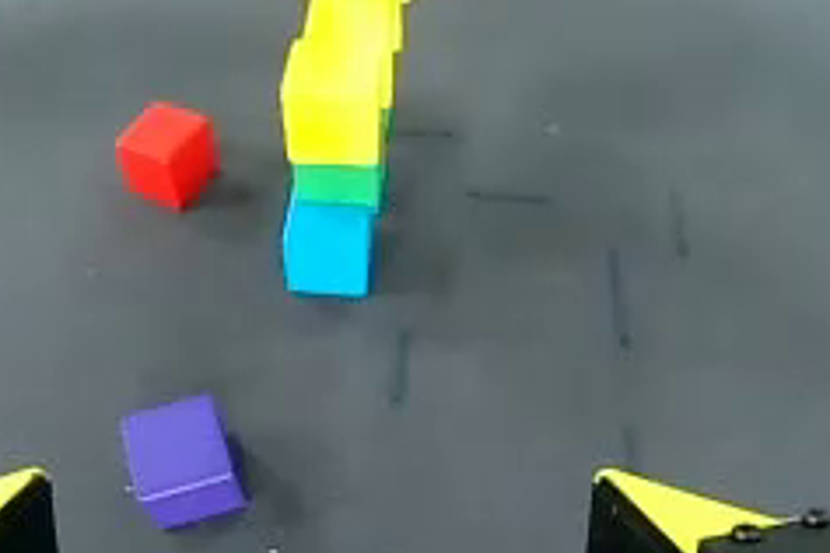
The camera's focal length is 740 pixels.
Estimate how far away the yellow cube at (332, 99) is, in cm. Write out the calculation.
True size: about 3.8 cm
Endpoints: (332, 47), (332, 162)
Apparent size = 162 - 47 = 115 px
Distance = focal length * true size / apparent size = 740 * 3.8 / 115 = 24.5 cm
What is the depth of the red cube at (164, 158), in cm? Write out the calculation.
True size: about 4.3 cm
Endpoints: (141, 195), (195, 113)
Apparent size = sqrt((195 - 141)^2 + (195 - 113)^2) = 98 px
Distance = focal length * true size / apparent size = 740 * 4.3 / 98 = 32.5 cm
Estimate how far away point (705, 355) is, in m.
0.253
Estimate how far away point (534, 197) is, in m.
0.311
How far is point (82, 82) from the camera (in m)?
0.385
